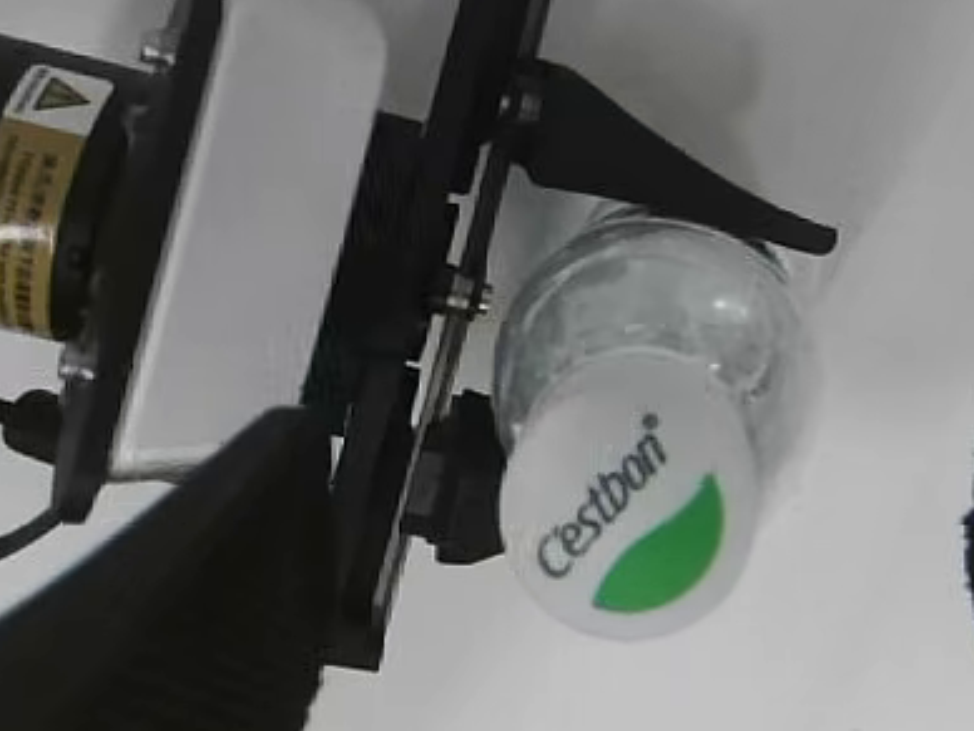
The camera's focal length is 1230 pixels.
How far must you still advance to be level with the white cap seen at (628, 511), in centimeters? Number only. 2.2
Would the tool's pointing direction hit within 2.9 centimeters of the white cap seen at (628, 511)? yes
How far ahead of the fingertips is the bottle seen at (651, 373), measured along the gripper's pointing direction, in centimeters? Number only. 3.4
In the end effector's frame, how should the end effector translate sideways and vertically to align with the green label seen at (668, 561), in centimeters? right: 0.1, down: 2.4
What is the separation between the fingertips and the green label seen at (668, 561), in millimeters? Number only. 31
